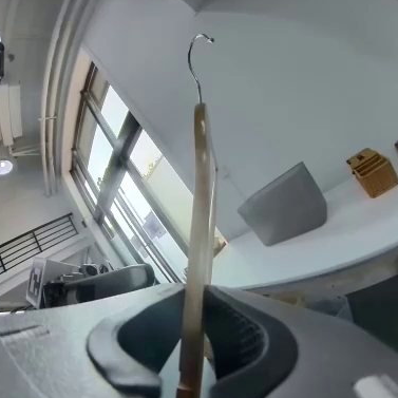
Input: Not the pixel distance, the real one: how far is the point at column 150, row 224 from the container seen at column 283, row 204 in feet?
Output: 8.0
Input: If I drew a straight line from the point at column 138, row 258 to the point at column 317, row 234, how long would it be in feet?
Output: 11.8
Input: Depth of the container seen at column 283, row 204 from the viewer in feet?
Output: 2.0
